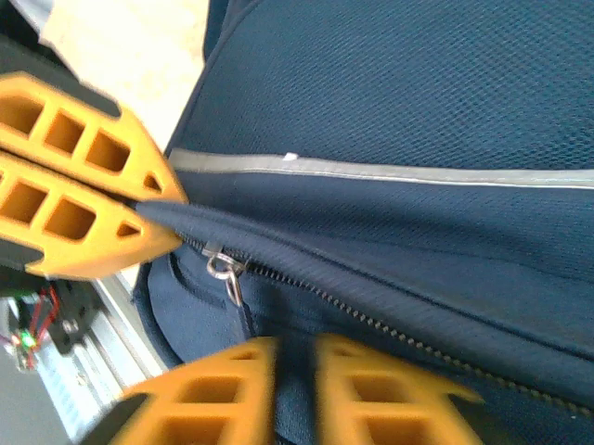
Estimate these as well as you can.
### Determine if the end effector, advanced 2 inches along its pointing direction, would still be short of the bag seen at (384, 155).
no

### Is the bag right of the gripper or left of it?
right

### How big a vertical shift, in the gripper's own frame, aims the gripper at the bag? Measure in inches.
up 1.6 inches

